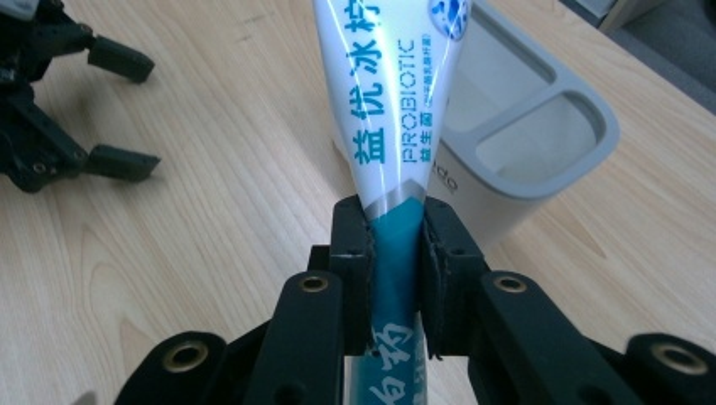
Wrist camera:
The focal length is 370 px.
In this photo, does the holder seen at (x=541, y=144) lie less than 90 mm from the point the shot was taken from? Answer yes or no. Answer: no
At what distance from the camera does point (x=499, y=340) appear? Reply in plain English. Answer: Depth: 62 mm.
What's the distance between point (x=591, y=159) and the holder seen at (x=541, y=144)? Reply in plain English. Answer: Looks like 47 mm.
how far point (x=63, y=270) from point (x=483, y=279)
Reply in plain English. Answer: It comes to 261 mm.
